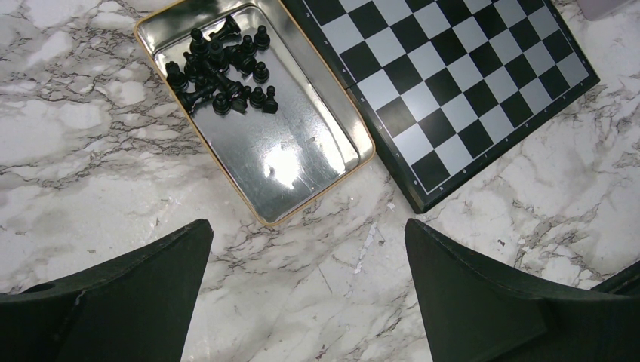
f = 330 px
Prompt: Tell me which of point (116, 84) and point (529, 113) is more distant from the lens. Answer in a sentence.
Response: Given point (116, 84) and point (529, 113), the farther one from the lens is point (529, 113).

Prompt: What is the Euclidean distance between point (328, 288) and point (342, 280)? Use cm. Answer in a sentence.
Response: The distance separating point (328, 288) and point (342, 280) is roughly 1.5 cm.

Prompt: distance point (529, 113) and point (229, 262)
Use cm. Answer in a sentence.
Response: As the crow flies, point (529, 113) to point (229, 262) is 34.8 cm.

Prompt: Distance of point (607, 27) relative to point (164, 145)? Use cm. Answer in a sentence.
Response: Between point (164, 145) and point (607, 27), the distance is 54.2 cm.

